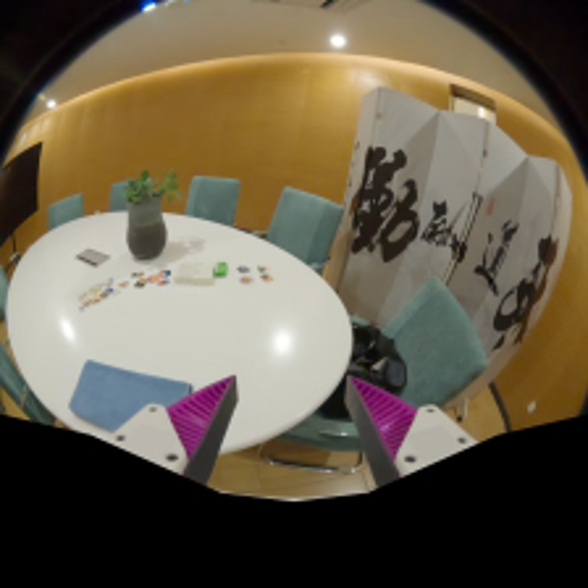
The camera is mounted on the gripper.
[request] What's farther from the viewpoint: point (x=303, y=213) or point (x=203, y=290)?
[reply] Point (x=303, y=213)
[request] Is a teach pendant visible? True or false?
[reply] False
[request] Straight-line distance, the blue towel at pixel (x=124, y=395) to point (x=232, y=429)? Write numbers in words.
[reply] Eleven inches
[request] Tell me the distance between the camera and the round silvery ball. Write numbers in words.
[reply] Not in this picture
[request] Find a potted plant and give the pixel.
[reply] (x=148, y=219)
